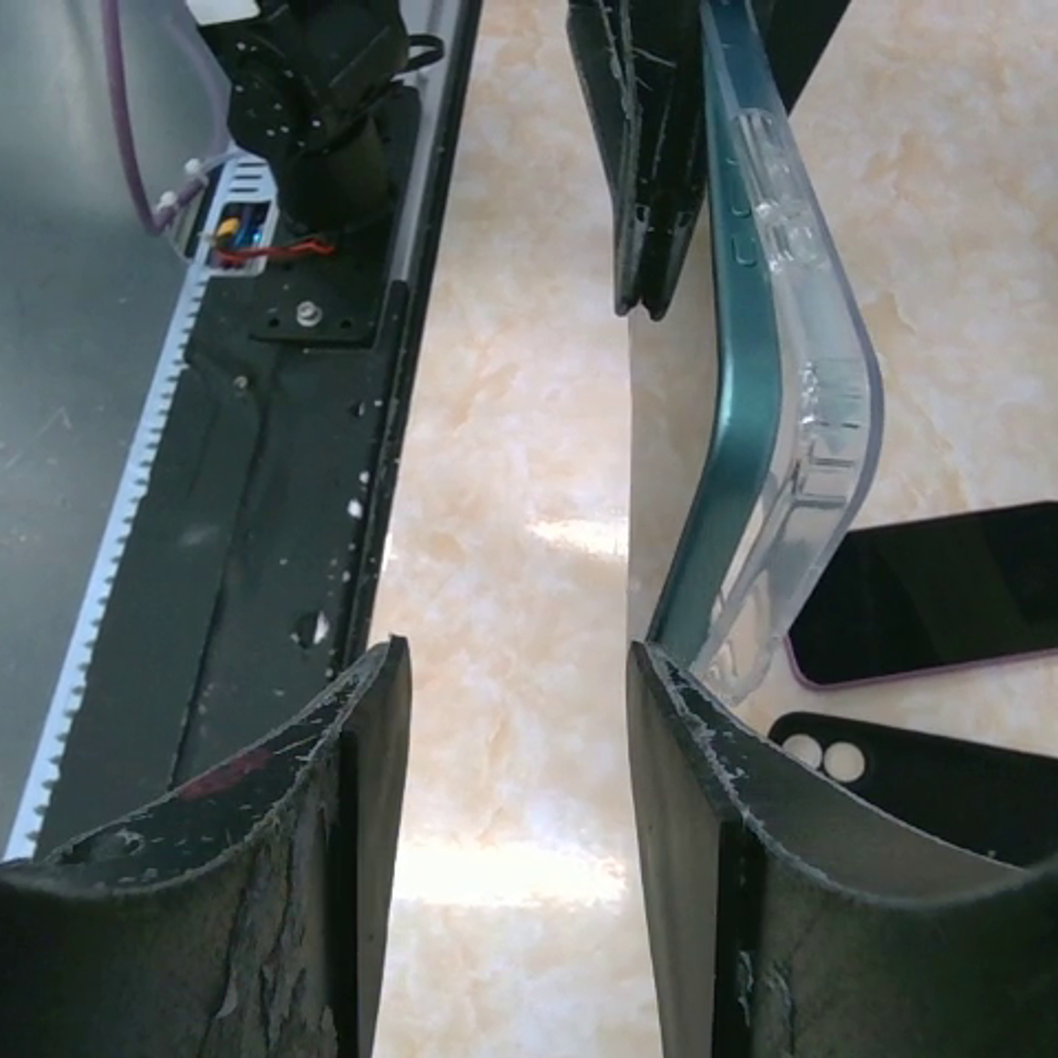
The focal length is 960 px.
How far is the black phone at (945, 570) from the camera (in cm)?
44.8
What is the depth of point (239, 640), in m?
0.443
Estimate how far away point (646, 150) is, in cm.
19.3
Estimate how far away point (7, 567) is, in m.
0.467
